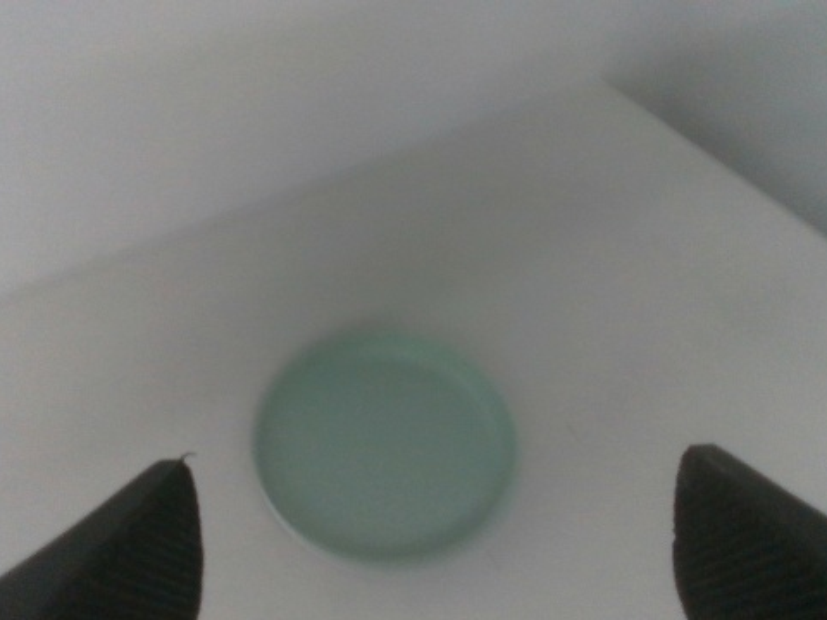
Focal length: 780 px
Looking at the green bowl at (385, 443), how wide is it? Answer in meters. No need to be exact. 0.19
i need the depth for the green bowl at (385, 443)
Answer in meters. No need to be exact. 0.57
